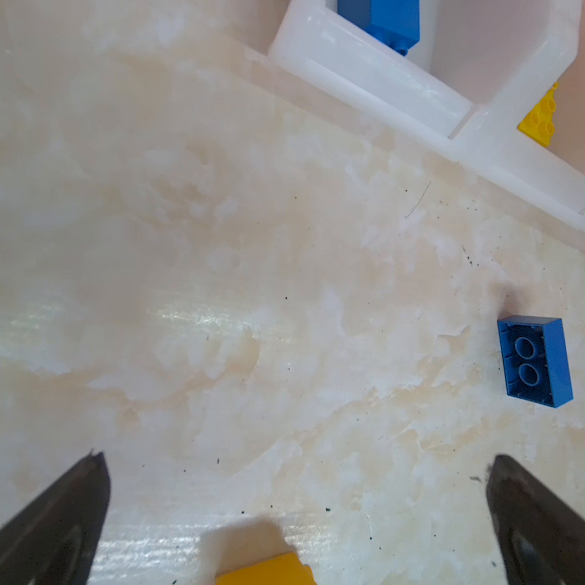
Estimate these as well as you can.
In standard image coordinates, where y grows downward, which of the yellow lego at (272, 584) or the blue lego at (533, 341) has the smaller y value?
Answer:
The blue lego.
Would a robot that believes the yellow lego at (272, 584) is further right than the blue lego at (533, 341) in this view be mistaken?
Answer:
Yes.
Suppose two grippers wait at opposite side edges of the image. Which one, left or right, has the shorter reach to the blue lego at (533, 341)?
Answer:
Right.
